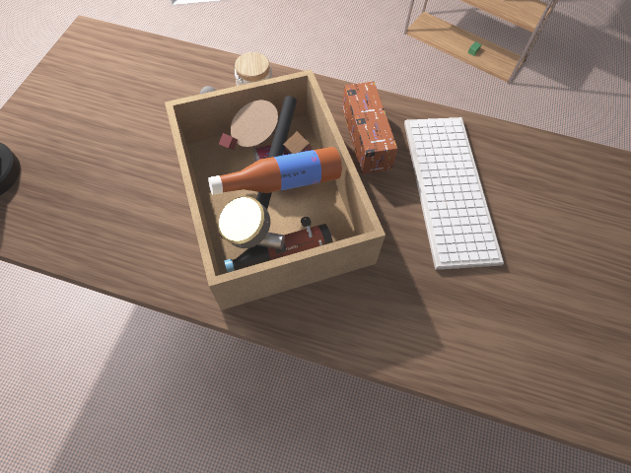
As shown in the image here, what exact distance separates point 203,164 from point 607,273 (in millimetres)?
830

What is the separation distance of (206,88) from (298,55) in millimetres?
1114

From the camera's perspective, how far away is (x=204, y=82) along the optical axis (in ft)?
3.56

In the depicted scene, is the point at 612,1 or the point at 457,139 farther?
the point at 612,1

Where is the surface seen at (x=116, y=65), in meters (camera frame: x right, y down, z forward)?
(-0.474, -0.408, 1.104)

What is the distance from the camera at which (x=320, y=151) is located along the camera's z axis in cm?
82.8

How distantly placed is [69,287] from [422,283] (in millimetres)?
1200

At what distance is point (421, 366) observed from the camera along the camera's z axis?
79.6 cm

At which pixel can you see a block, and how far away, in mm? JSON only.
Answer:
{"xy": [297, 144], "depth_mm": 864}

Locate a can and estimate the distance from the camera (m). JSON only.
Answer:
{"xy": [244, 222], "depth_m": 0.768}

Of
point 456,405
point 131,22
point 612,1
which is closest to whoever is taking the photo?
point 456,405

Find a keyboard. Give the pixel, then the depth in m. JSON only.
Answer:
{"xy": [452, 195], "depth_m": 0.936}

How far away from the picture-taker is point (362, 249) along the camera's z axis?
799 mm

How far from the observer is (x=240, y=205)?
78.1 cm

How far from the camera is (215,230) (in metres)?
0.91

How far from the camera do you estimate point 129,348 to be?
143.0 cm

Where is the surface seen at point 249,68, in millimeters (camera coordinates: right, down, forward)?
(-136, -349, 962)

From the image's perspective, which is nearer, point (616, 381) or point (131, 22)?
point (616, 381)

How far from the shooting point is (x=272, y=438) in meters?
1.32

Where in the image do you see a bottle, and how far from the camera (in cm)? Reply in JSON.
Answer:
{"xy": [282, 172], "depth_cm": 79.2}

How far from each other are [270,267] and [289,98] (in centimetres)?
35.7
